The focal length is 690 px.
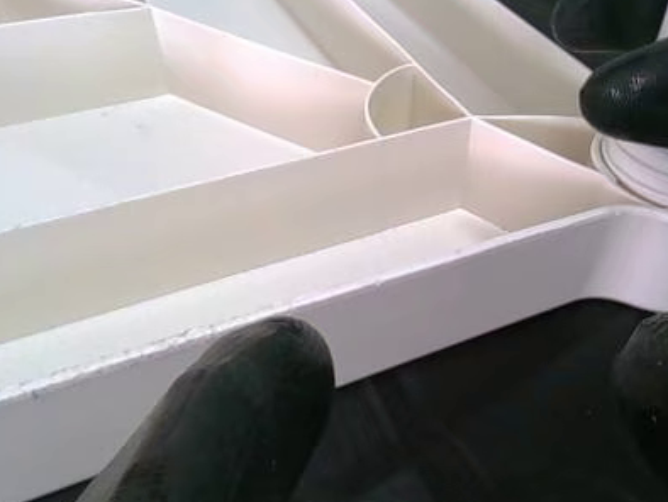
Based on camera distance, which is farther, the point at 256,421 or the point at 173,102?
the point at 173,102

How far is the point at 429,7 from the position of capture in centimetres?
17.7

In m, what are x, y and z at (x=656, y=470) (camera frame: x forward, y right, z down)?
(0.082, 0.042, 0.029)

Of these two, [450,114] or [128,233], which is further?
[450,114]

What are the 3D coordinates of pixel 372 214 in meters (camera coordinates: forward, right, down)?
(0.124, 0.007, -0.006)

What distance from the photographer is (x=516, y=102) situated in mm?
153

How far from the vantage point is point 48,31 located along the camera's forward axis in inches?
5.62

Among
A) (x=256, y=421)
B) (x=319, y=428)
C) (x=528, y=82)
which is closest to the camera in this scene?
(x=256, y=421)

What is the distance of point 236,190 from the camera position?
107 millimetres

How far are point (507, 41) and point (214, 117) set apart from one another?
0.07 meters

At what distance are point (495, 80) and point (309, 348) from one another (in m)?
0.09

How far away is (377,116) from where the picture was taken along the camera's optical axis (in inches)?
5.04

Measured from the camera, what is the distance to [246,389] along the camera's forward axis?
0.245ft

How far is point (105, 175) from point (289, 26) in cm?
7.3

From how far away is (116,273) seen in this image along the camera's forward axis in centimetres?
10.8

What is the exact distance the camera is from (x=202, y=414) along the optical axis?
0.226ft

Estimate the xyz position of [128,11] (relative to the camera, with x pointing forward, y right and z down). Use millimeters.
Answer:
(147, -41, -48)

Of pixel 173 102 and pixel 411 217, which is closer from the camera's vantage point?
pixel 411 217

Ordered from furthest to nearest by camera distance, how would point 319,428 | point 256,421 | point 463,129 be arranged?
point 463,129
point 319,428
point 256,421

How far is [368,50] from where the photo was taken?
15.1cm

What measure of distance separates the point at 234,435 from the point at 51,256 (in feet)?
0.15

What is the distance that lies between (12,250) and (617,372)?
8.7 cm

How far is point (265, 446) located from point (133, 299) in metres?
0.05
